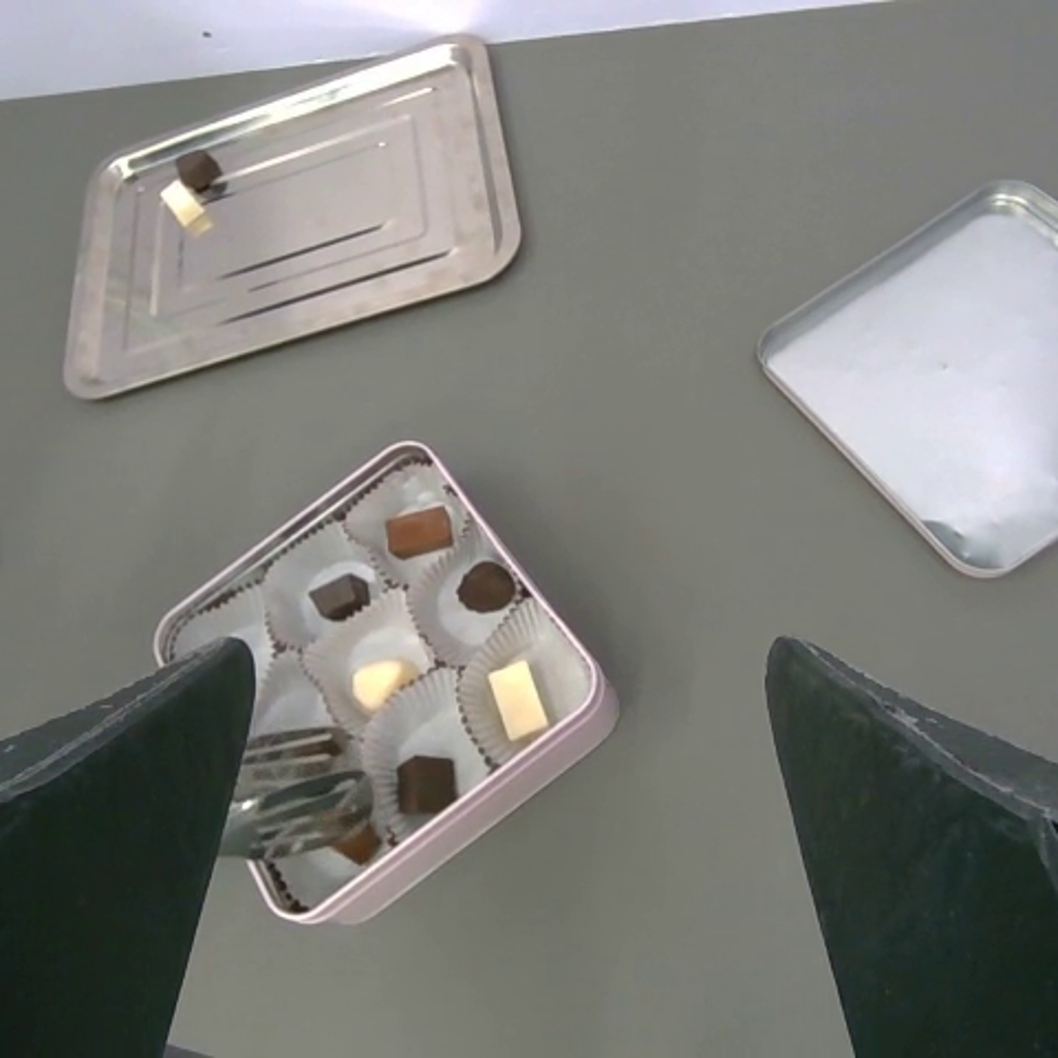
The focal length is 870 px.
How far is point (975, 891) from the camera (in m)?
0.081
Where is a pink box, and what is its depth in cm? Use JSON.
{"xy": [565, 743], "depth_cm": 39.6}
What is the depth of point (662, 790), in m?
0.411
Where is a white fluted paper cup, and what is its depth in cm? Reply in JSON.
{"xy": [525, 638], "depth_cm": 43.9}
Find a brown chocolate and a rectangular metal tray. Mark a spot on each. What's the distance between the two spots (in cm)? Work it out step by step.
Brown chocolate: at (428, 792), depth ≈ 41.7 cm
Rectangular metal tray: at (360, 203), depth ≈ 63.4 cm
Offset in the image plane ≈ 37.6 cm
Depth offset = 63.4 − 41.7 = 21.7 cm
Total distance = √(offset in the image plane² + depth offset²) = √(37.6² + 21.7²) = 43.4 cm
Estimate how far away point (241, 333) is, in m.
0.605
